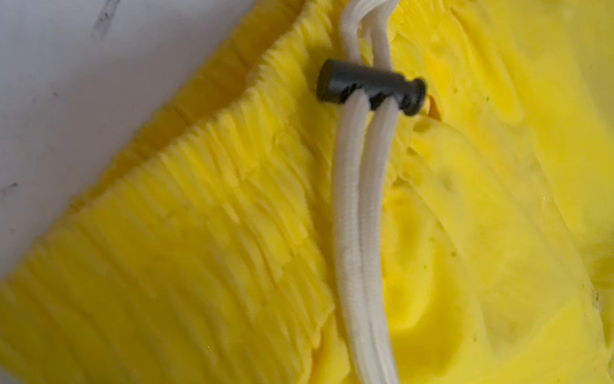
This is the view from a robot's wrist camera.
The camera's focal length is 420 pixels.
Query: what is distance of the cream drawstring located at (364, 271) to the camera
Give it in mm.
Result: 116 mm
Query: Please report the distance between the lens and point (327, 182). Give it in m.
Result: 0.12 m
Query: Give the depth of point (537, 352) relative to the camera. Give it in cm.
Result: 19 cm
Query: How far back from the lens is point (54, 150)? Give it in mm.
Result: 84 mm
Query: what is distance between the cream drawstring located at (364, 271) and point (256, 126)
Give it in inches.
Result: 2 in
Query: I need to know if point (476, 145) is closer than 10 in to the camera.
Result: yes
